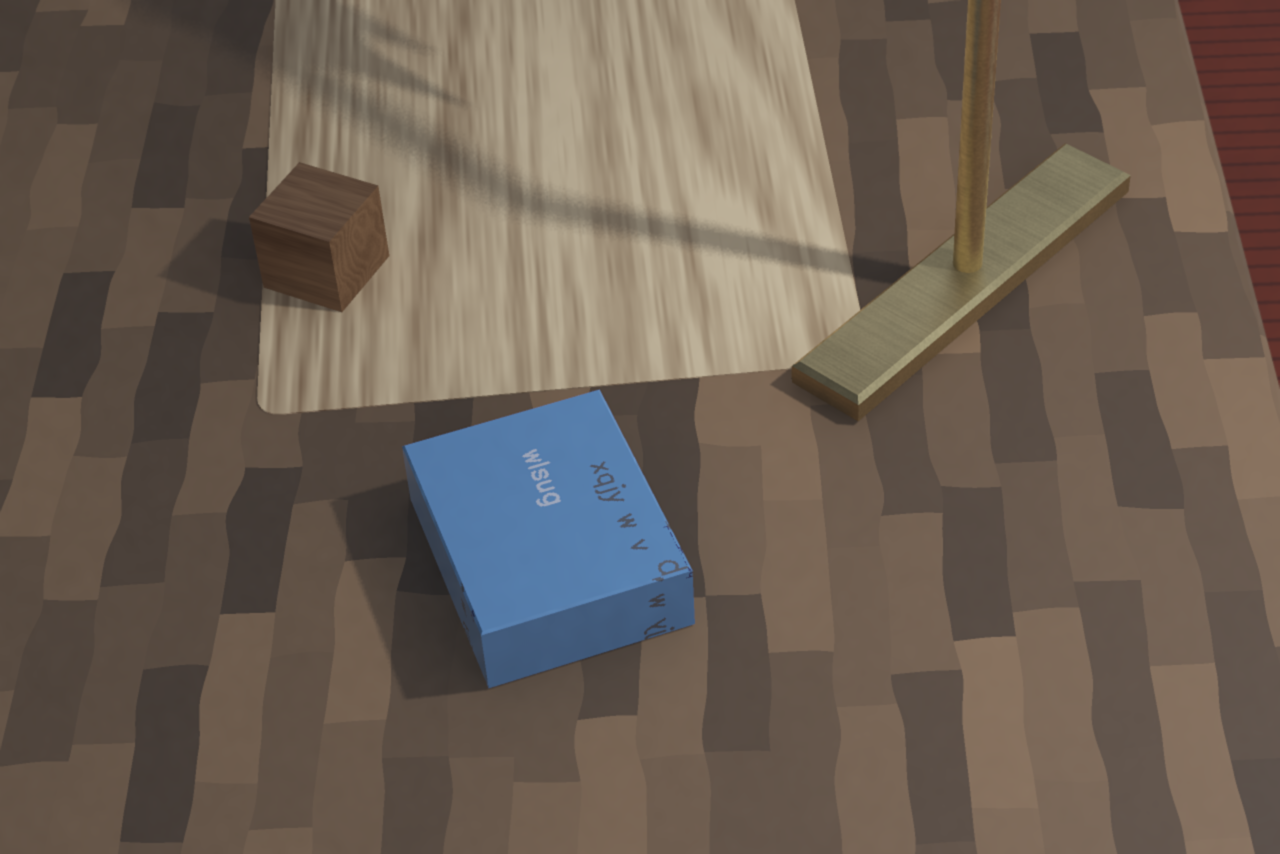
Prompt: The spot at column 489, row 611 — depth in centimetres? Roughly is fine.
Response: The depth of the spot at column 489, row 611 is 75 cm.

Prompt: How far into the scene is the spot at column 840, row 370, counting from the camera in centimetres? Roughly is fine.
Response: Along the camera's viewing axis, the spot at column 840, row 370 is 84 cm out.

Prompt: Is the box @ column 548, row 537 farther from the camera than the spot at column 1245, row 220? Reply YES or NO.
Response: NO

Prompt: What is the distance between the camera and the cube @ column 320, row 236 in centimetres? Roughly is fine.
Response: The range from the camera to the cube @ column 320, row 236 is 87 cm.

